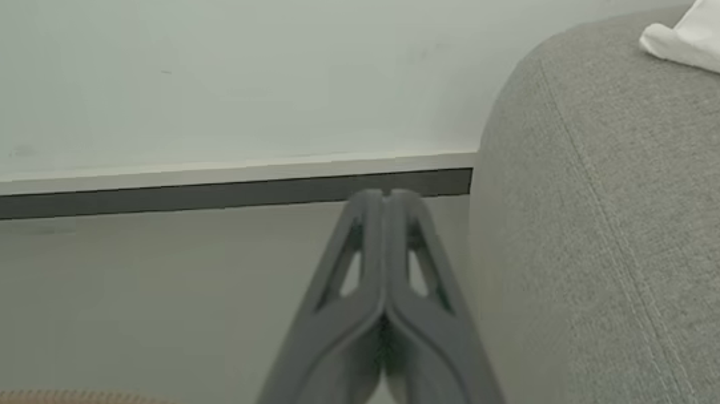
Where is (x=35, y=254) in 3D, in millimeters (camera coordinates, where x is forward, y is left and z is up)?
(822, 405, -65)

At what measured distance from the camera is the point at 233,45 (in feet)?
2.323

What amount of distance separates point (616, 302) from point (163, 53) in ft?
1.943

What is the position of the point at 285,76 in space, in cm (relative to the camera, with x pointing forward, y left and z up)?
(73.0, 8.6, 14.3)

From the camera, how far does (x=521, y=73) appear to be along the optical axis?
17.90 inches

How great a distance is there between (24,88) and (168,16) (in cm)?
20.1

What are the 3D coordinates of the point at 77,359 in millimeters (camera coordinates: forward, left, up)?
(690, 294, -164)

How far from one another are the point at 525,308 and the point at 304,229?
49.9cm

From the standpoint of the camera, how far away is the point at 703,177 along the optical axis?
283 millimetres

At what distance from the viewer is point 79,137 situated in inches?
31.07

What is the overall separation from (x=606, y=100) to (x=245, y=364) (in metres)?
0.456

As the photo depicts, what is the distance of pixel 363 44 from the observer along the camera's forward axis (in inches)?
27.68

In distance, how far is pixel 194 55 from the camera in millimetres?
716

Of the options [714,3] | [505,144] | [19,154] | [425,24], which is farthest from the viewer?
[19,154]

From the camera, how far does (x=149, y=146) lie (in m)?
0.797

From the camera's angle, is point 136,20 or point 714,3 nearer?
point 714,3

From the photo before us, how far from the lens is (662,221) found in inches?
10.95

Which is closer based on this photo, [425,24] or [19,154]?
[425,24]

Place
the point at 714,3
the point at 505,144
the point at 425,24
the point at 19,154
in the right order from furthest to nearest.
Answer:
the point at 19,154, the point at 425,24, the point at 505,144, the point at 714,3

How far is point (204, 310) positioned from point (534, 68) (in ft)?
1.519

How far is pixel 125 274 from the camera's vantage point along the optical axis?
779mm

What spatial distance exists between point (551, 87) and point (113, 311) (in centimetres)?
55.8

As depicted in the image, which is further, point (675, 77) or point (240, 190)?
point (240, 190)
